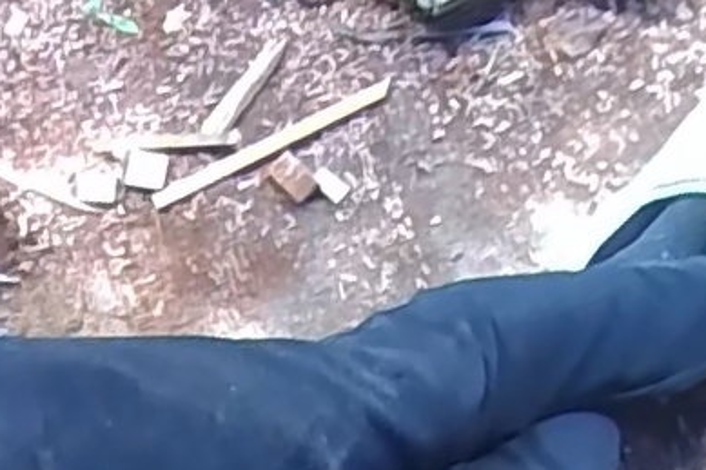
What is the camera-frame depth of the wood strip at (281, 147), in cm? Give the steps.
Edges: (153, 204), (389, 88)
Actual size across the view ~ 27.7 cm
Size in the image = sqrt((389 - 153)**2 + (204 - 88)**2) = 263 px
Focal length ~ 1070 px
Distance = focal length * actual size / size in the image = 1070 * 27.7 / 263 = 112.7 cm
